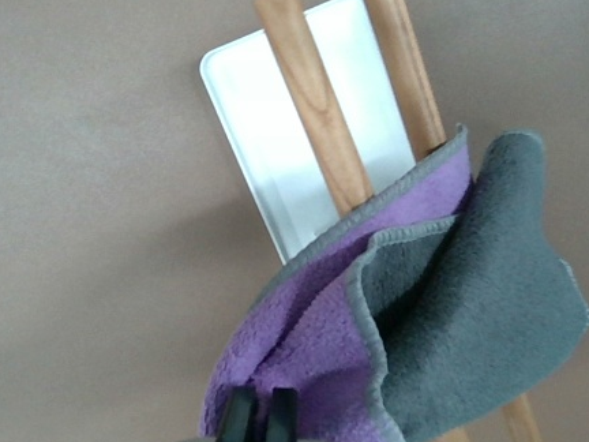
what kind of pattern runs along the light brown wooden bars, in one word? grain
From this vantage point, how far off is the towel near [456, 300]? Answer in a sentence. The camera is 19.2 cm from the towel near [456, 300].
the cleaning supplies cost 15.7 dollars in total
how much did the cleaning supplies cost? they cost 15.7 dollars.
Give an estimate of the distance between the towel near [456, 300] and the surface at [434, 235]. Tell me briefly. Estimated: 2.7 cm.
Check whether the surface at [236, 371] lies at a greater depth than the surface at [3, 370]. no
Depth to the surface at [434, 235], please. Answer in a sentence. The depth is 20.5 cm.
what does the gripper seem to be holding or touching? a purple and grey cloth
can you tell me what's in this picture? a purple and grey cloth is draped over wooden bars, with a white tray-like object beneath them on a plain brownish surface.
